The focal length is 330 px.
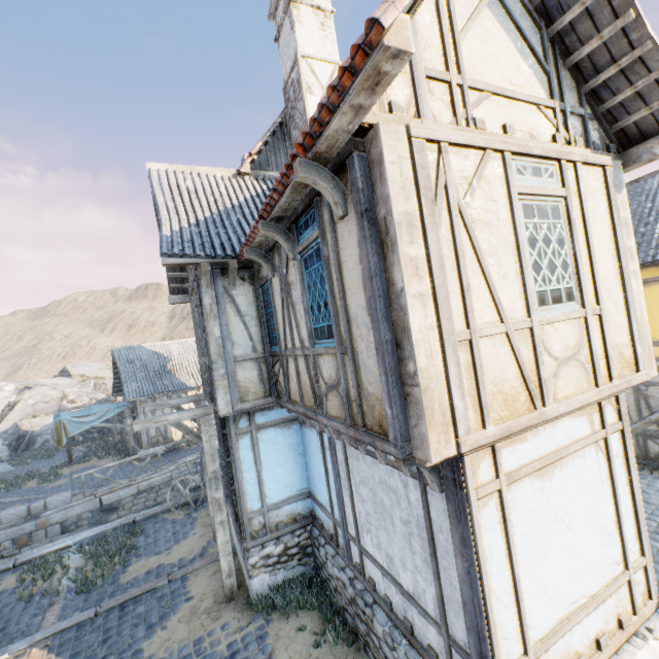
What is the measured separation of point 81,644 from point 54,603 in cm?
203

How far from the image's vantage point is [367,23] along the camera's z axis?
200cm

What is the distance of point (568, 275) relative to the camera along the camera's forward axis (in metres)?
3.87

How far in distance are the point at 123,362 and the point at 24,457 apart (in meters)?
11.3

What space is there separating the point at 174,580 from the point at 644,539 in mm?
9190

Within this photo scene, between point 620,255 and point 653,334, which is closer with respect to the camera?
point 620,255

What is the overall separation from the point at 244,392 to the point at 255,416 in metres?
0.91

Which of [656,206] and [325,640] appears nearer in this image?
[325,640]

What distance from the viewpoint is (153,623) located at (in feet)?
21.9

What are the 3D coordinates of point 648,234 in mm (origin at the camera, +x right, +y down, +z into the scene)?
(9075, -2712, 9383)

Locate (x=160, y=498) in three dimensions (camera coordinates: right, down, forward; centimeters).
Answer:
(-778, 778, 1513)

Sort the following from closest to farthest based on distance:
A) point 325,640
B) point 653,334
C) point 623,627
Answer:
point 623,627 < point 325,640 < point 653,334

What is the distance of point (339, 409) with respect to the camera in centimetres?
417

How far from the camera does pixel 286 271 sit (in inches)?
206

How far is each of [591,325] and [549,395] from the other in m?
1.16

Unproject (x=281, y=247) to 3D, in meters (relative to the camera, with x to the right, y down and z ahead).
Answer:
(-0.78, -1.34, 5.38)

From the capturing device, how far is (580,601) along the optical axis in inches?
149

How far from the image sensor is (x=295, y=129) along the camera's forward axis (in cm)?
923

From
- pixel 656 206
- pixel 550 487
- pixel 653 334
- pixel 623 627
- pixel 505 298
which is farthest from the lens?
pixel 656 206

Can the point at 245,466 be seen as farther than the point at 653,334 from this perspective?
No

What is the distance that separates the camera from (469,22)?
3.59 m

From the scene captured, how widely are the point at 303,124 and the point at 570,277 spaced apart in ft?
25.2

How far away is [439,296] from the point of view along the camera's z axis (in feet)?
9.72
